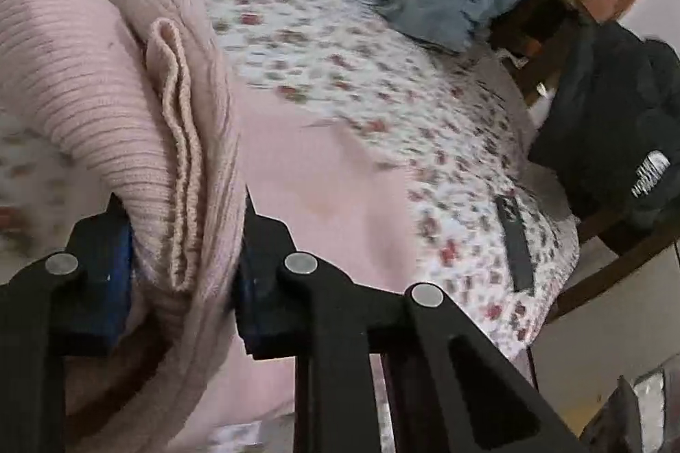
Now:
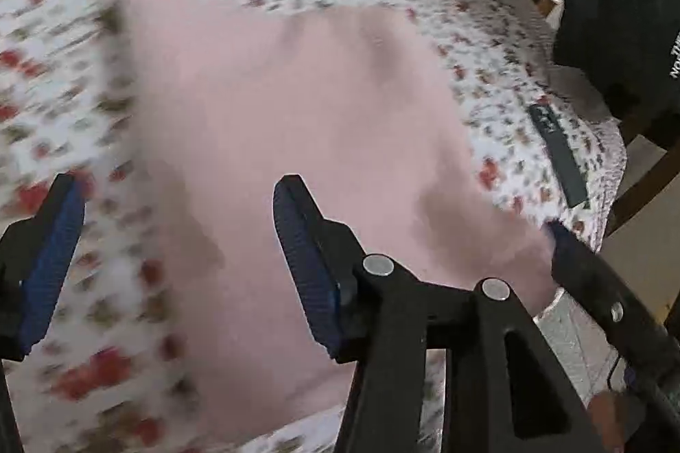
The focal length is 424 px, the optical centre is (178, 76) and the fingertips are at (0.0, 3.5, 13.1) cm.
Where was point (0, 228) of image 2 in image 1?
[57, 237]
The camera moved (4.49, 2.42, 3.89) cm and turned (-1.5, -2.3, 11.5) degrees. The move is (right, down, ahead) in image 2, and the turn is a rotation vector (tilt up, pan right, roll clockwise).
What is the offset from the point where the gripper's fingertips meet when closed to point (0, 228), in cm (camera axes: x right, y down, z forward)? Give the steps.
Same point in image 1: (57, 237)
Lens distortion: too large to triangulate
Estimated depth ≈ 18.0 cm
Right of the camera ≈ -8.5 cm
Down from the camera ≈ 7.2 cm
Offset = (right, down, depth) − fingertips = (-8.5, 7.2, 18.0) − (0.0, 3.5, 13.1) = (-8.5, 3.7, 4.9) cm
Is that point where the fingertips would close? no
